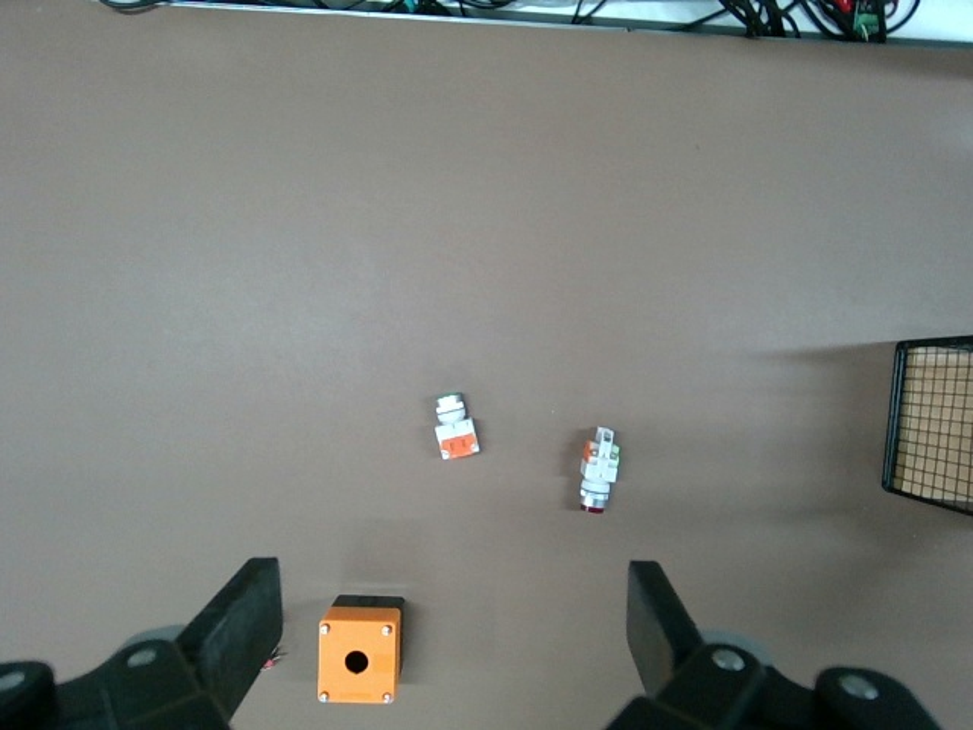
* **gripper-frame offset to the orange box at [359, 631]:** Left: 113 mm, down: 213 mm, forward: 365 mm
